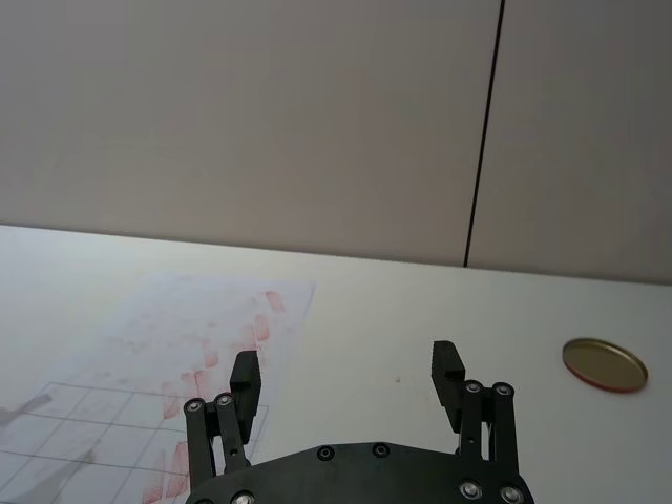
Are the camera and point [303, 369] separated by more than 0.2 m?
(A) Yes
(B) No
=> A
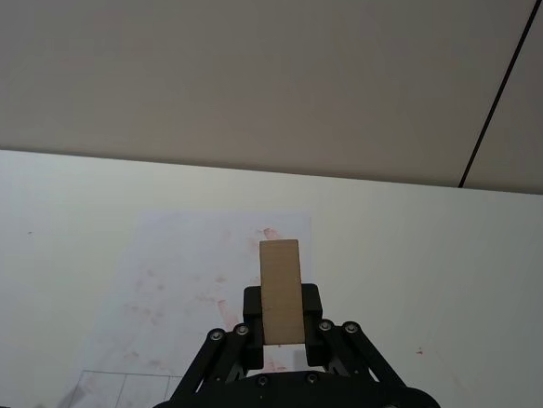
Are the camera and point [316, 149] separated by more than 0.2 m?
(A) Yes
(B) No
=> A
